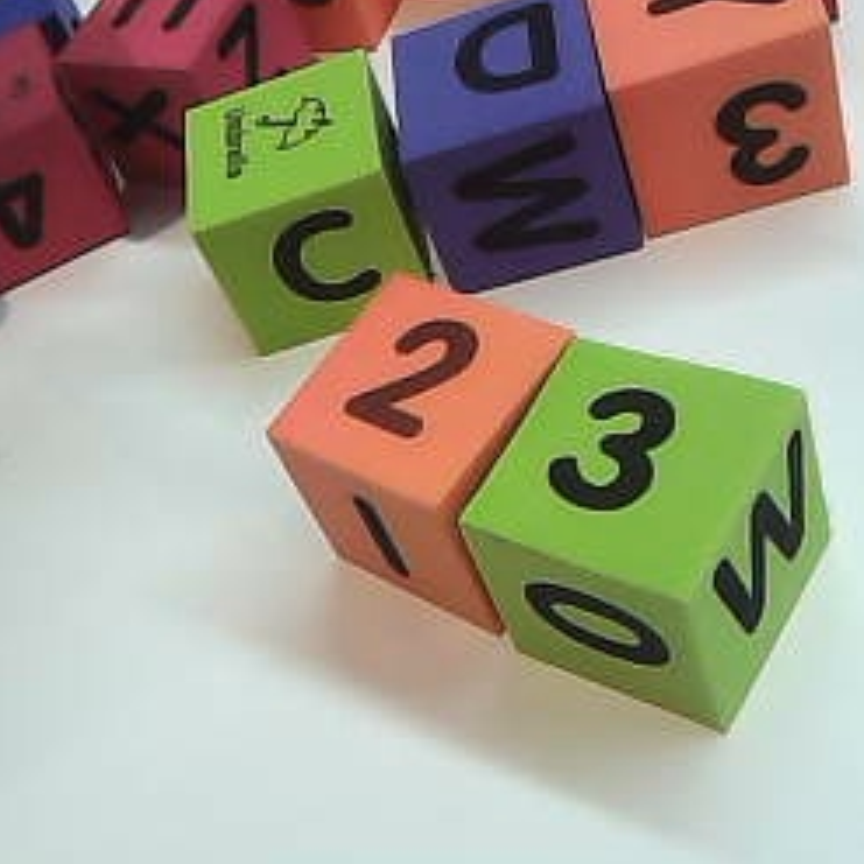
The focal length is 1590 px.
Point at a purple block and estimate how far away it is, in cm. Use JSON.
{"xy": [512, 155], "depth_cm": 38.0}
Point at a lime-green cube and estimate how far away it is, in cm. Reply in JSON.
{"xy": [645, 529], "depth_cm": 29.5}
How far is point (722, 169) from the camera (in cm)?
38.7
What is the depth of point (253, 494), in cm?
40.5
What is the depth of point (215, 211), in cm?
40.0
